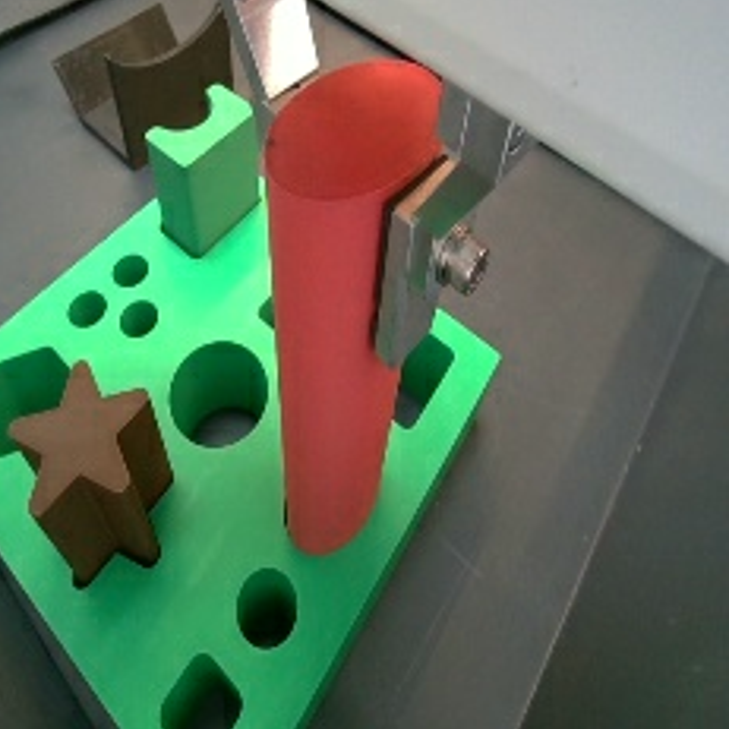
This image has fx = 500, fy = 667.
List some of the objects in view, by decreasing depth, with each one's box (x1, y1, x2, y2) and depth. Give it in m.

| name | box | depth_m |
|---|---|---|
| brown curved bracket | [54, 6, 234, 167] | 0.385 |
| green notched block | [145, 85, 259, 256] | 0.285 |
| brown star block | [9, 363, 174, 587] | 0.187 |

